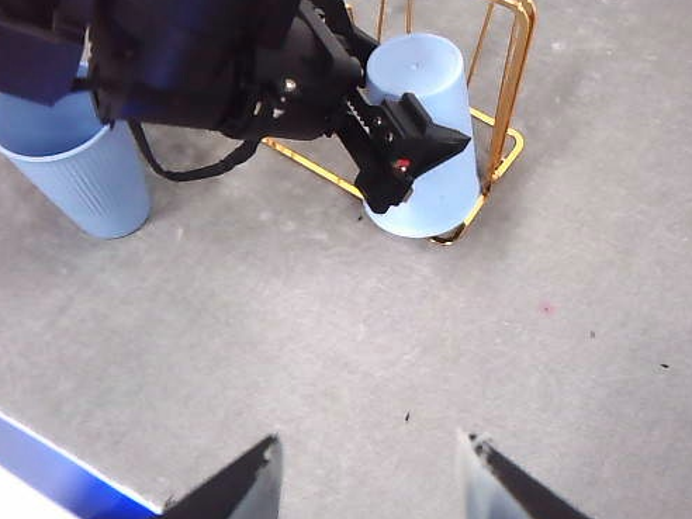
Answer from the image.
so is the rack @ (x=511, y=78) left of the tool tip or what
No
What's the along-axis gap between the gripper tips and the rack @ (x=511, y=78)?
330 mm
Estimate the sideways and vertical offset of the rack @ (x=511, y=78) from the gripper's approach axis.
Right: 82 mm / up: 74 mm
